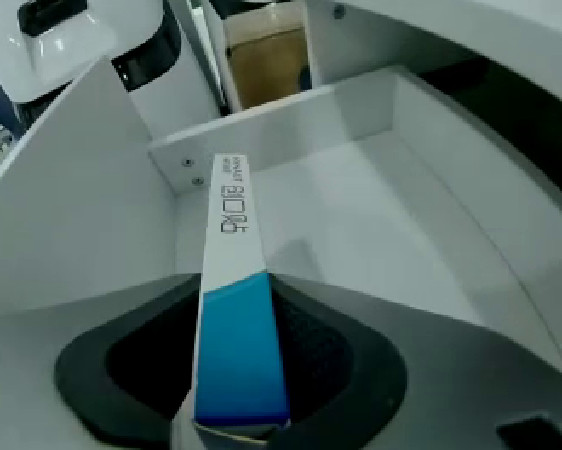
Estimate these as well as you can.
Tell me how far into the scene the open white drawer at (406, 210) sits, measured from the camera. Report lengths in centimeters. No need to be exact.
Around 25 centimetres.
Range to point (28, 224)? Report lengths in centimeters. No need to be exact.
9 centimetres, roughly.
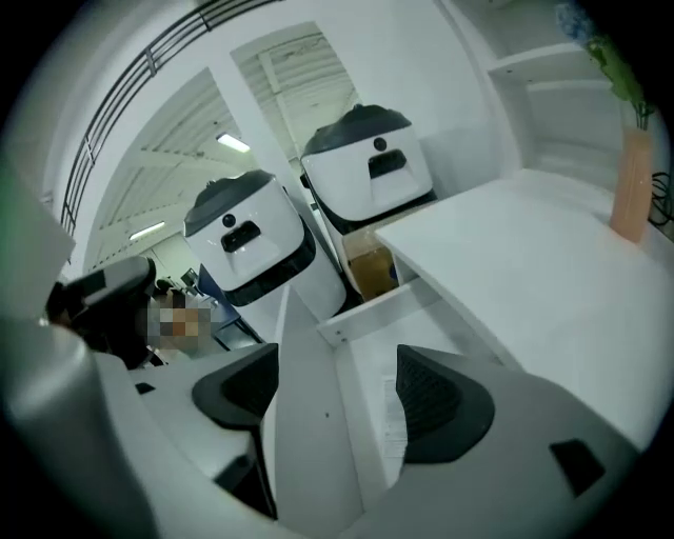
Tell me how far into the scene point (335, 155) sits, measured from the camera. Report lengths in centimeters. No need to be exact.
Around 50 centimetres.
Range to point (347, 244)? Report lengths in centimeters. No need to be exact.
45 centimetres, roughly.
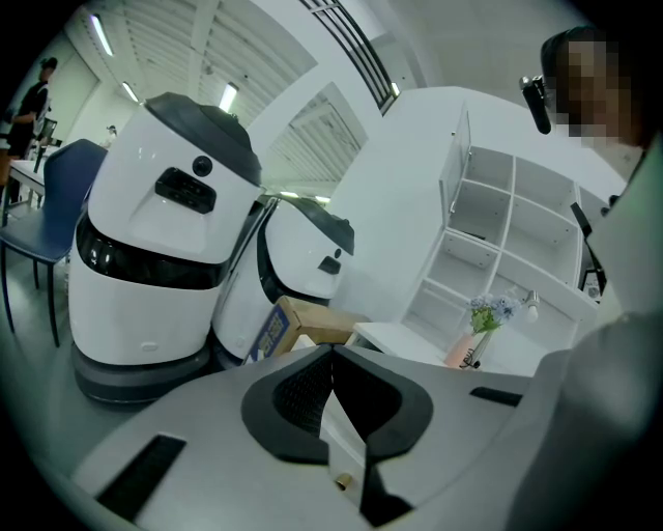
Tell me how far into the scene point (397, 144) sits, measured from the camera. Report lengths in centimeters. No need to be exact.
Around 122 centimetres.
Range to point (252, 348)? Report lengths in centimeters. No need to be exact.
49 centimetres, roughly.
